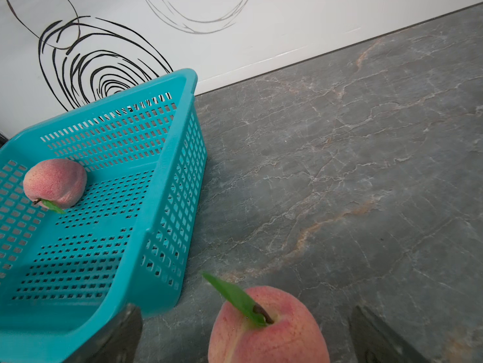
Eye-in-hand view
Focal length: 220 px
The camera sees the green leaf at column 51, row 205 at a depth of 0.33 metres.
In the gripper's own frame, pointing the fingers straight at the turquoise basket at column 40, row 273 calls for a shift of 0.29 metres to the left and 0.17 metres down.
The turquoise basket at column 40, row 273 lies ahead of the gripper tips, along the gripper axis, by 0.14 metres.
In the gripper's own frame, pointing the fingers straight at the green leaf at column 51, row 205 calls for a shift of 0.29 metres to the left and 0.11 metres down.
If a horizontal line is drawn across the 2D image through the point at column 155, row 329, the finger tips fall above it.
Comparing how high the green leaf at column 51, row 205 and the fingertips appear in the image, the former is higher.
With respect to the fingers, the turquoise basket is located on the left.
